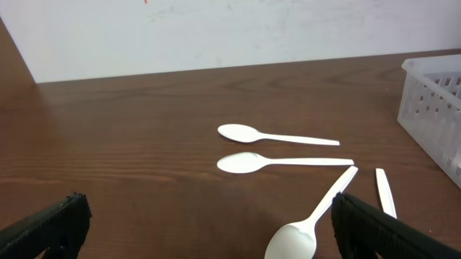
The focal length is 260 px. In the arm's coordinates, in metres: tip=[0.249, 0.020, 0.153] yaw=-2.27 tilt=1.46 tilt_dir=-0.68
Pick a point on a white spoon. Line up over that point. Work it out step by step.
White spoon: pixel (243, 162)
Where the gripper would land: below the picture
Gap right in the picture ≈ 0.028 m
Gap up in the picture ≈ 0.193 m
Picture right, in the arm's axes = (cos(yaw), sin(yaw)) = (cos(-2.27), sin(-2.27)) = (-0.644, -0.765)
Picture up, in the arm's axes = (-sin(yaw), cos(yaw)) = (0.765, -0.644)
Move = gap right × picture right + gap up × picture up = 0.028 × (-0.644, -0.765) + 0.193 × (0.765, -0.644) = (0.130, -0.146) m
Goal = tip + move = (0.249, 0.020) + (0.130, -0.146) = (0.379, -0.126) m
Distance to move = √(0.130² + (-0.146)²) = 0.195 m
Already lined up (within 0.02 m)? 0.195 ≥ 0.02, so no
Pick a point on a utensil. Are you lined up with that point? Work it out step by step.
Utensil: pixel (291, 245)
Where the gripper would land: below the picture
Gap right in the picture ≈ 0.060 m
Gap up in the picture ≈ 0.076 m
Picture right, in the arm's axes = (cos(yaw), sin(yaw)) = (cos(-2.27), sin(-2.27)) = (-0.644, -0.765)
Picture up, in the arm's axes = (-sin(yaw), cos(yaw)) = (0.765, -0.644)
Move = gap right × picture right + gap up × picture up = 0.060 × (-0.644, -0.765) + 0.076 × (0.765, -0.644) = (0.019, -0.095) m
Goal = tip + move = (0.249, 0.020) + (0.019, -0.095) = (0.268, -0.075) m
Distance to move = √(0.019² + (-0.095)²) = 0.097 m
Lined up (within 0.02 m)? 0.097 ≥ 0.02, so no
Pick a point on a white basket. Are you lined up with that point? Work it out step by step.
White basket: pixel (430, 111)
Where the gripper would land: below the picture
Gap right in the picture ≈ 0.247 m
Gap up in the picture ≈ 0.193 m
Picture right, in the arm's axes = (cos(yaw), sin(yaw)) = (cos(-2.27), sin(-2.27)) = (-0.644, -0.765)
Picture up, in the arm's axes = (-sin(yaw), cos(yaw)) = (0.765, -0.644)
Move = gap right × picture right + gap up × picture up = 0.247 × (-0.644, -0.765) + 0.193 × (0.765, -0.644) = (-0.011, -0.313) m
Goal = tip + move = (0.249, 0.020) + (-0.011, -0.313) = (0.238, -0.293) m
Distance to move = √((-0.011)² + (-0.313)²) = 0.313 m
Lined up (within 0.02 m)? 0.313 ≥ 0.02, so no
